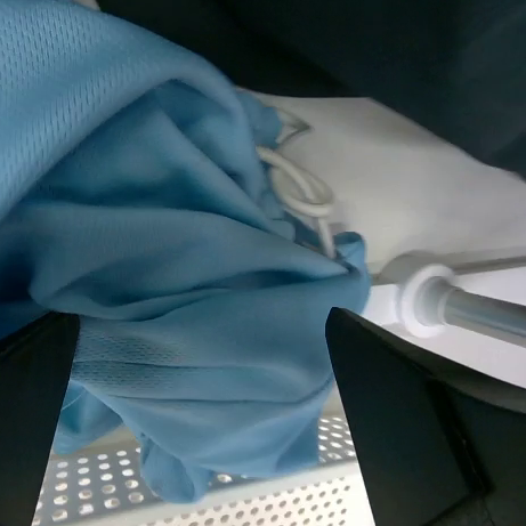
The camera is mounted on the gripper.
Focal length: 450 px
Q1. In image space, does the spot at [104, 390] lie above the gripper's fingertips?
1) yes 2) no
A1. 2) no

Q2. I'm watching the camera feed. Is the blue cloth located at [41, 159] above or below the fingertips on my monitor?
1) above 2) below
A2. 1) above

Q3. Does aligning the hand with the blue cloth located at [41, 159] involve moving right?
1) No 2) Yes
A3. 1) No

